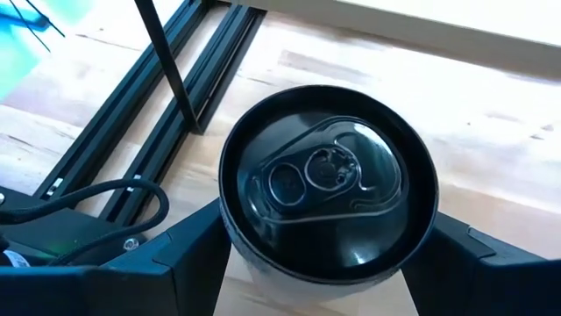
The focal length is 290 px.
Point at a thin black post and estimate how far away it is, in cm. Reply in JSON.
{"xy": [152, 23], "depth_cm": 15.3}
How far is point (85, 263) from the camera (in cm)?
17.5
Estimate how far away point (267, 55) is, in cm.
31.0
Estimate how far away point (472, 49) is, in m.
0.117
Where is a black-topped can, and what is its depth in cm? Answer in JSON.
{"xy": [330, 183], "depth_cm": 7.7}
